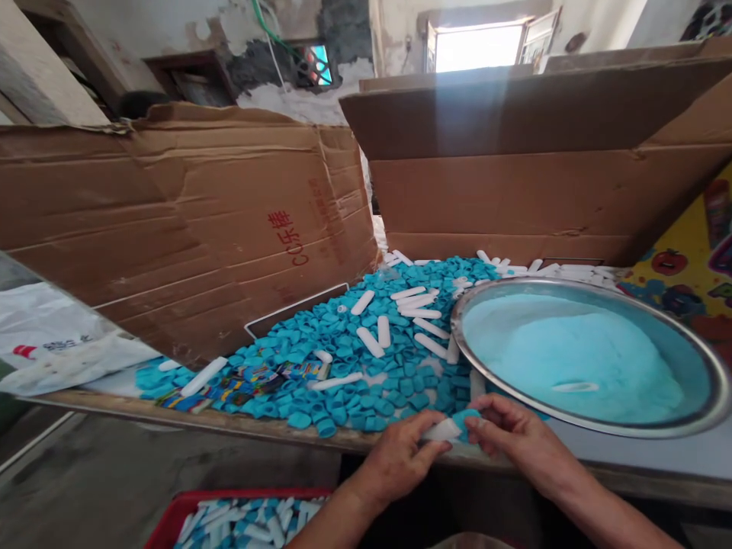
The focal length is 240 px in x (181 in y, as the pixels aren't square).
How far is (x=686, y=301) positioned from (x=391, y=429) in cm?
62.7

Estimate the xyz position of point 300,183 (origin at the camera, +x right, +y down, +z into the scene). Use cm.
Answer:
(-10.6, -20.2, 41.9)

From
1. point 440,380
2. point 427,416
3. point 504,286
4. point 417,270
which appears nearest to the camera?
point 427,416

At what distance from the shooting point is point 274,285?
484 mm

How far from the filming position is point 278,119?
0.369m

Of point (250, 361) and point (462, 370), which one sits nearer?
point (462, 370)

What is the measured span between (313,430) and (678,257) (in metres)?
0.781

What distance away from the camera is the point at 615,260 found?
57.9cm

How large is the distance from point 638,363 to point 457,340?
29.4cm

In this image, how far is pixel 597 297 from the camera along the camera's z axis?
1.458ft

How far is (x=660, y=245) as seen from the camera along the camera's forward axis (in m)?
0.435

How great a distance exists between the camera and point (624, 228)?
1.656ft

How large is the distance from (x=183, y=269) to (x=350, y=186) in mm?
375

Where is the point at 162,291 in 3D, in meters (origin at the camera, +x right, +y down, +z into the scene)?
(-0.294, 0.033, 0.393)

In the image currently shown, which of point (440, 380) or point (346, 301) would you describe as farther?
point (346, 301)

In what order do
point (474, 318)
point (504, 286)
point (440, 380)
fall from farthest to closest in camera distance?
1. point (504, 286)
2. point (474, 318)
3. point (440, 380)

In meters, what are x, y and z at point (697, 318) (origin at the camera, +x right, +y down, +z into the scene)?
(0.613, 0.109, 0.366)

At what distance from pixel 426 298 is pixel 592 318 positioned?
30.2 cm

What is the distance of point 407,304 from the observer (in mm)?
531

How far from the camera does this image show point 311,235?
47.2 cm

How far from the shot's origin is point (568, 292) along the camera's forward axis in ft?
1.568

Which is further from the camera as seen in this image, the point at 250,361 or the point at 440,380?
the point at 250,361

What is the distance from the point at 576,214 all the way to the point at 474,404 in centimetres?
56.2
